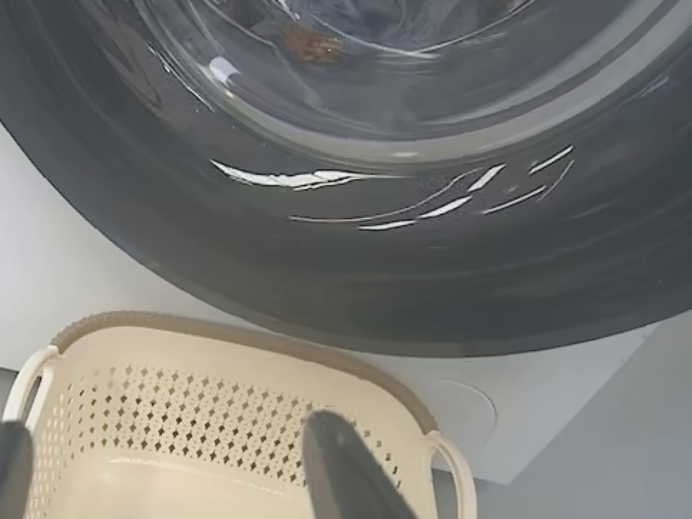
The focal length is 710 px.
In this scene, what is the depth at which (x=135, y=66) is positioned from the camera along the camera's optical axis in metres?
0.379

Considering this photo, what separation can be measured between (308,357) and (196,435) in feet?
0.389

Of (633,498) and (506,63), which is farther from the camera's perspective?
(633,498)

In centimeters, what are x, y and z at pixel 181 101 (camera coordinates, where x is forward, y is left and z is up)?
(39.7, 9.4, 9.0)

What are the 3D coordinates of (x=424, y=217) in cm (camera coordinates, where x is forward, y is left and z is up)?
(41.9, -4.2, 2.3)

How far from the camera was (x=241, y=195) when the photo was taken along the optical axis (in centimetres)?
41.4

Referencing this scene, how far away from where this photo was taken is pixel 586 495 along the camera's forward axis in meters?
0.692

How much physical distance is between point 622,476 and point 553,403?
206mm

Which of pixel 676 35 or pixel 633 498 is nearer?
pixel 676 35

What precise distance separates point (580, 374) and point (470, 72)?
0.252 meters

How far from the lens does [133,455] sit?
53.9 centimetres

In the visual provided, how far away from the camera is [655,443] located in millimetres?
792

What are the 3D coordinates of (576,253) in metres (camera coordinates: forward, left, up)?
(0.416, -0.121, 0.002)

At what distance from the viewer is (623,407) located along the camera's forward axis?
821 millimetres

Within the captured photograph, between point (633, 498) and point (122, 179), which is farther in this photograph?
point (633, 498)

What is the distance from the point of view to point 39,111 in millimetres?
374

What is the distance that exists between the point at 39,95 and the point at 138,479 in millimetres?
314

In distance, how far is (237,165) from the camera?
0.409 metres

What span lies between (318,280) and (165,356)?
0.502ft

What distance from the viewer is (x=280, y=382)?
532 millimetres

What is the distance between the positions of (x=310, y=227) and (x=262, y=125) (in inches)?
2.66
